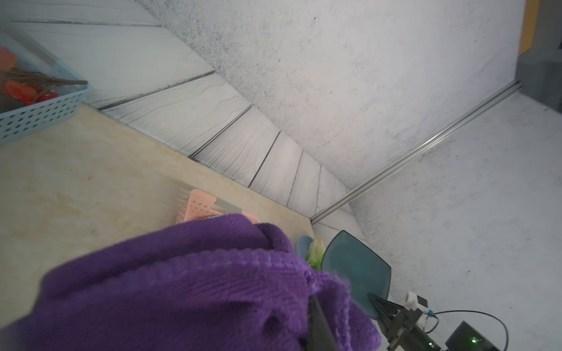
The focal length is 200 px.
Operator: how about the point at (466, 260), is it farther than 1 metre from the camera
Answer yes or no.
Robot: no
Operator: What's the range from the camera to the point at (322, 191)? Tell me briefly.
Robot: Roughly 0.908 metres.
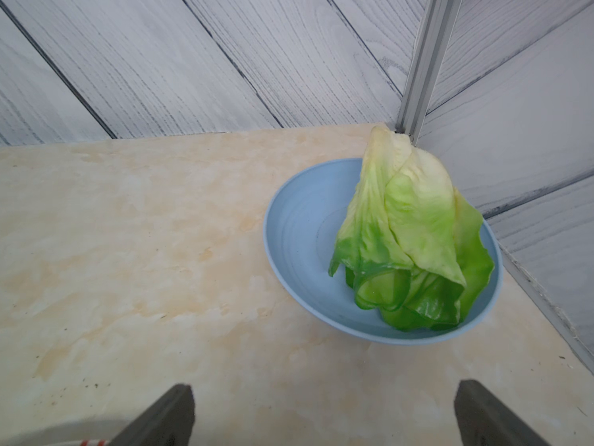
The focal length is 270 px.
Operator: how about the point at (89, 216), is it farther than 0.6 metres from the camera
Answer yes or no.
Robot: no
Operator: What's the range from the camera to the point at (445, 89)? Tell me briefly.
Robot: Roughly 0.361 metres.
